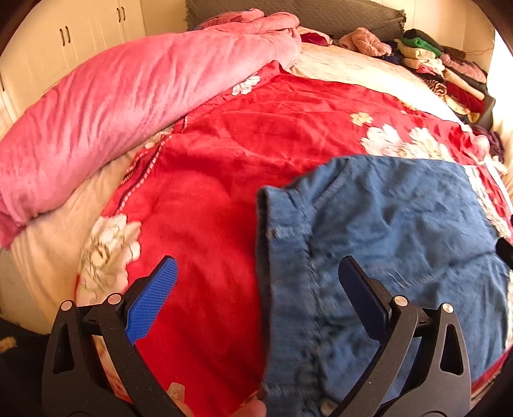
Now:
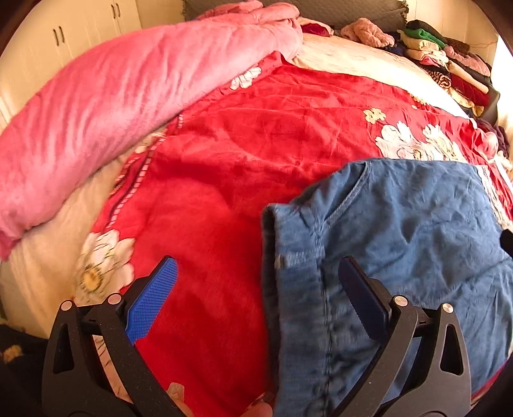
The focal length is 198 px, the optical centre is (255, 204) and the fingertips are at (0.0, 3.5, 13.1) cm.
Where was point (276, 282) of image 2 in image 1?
[268, 253]
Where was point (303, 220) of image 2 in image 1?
[291, 199]
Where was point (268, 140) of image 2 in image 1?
[264, 139]
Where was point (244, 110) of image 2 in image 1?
[244, 113]
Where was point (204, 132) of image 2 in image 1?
[207, 131]
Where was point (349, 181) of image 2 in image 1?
[334, 173]
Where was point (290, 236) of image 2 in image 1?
[280, 212]
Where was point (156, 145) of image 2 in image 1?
[165, 141]
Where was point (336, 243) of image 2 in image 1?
[321, 223]
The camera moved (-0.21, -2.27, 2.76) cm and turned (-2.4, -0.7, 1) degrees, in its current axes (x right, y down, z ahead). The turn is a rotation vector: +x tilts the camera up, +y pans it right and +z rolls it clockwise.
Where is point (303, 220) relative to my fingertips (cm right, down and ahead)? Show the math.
Same point in image 1: (291, 199)
Lens distortion: small
With the camera's turn undone = (291, 199) rotated by (2.4, 0.7, -1) degrees = (293, 190)
Parallax in y = 190 − 220 = -30 px
Pixels from centre = 190 − 204 = -14 px
Depth = (focal length × move down − pixels from centre × move ahead) / parallax = (198 × (-2.27) − (-14) × 2.76) / (-30) = (-449.46 − (-38.64)) / (-30) = -410.82 / (-30) = 13.7 cm
Right of the camera = (x − centre x) × depth / focal length = (303 − 255) × 13.7 / 198 = 3.3 cm
Down from the camera = (y − centre y) × depth / focal length = (220 − 204) × 13.7 / 198 = 1.1 cm
From the fingertips = (right, down, depth) − fingertips = (3.3, 1.1, 13.7) − (0.0, 3.5, 13.1) = (3.3, -2.4, 0.6) cm
Between the fingers? no
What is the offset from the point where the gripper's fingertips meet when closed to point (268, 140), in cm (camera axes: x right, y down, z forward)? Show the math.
Same point in image 1: (264, 139)
Lens distortion: small
With the camera's turn undone = (264, 139) rotated by (2.4, 0.7, -1) degrees = (265, 129)
Parallax in y = 129 − 140 = -11 px
Pixels from centre = 129 − 204 = -75 px
Depth = (focal length × move down − pixels from centre × move ahead) / parallax = (198 × (-2.27) − (-75) × 2.76) / (-11) = (-449.46 − (-207)) / (-11) = -242.46 / (-11) = 22.0 cm
Right of the camera ≈ 1.5 cm
Down from the camera ≈ -7.3 cm
From the fingertips = (right, down, depth) − fingertips = (1.5, -7.3, 22.0) − (0.0, 3.5, 13.1) = (1.5, -10.8, 8.9) cm
Between the fingers? no
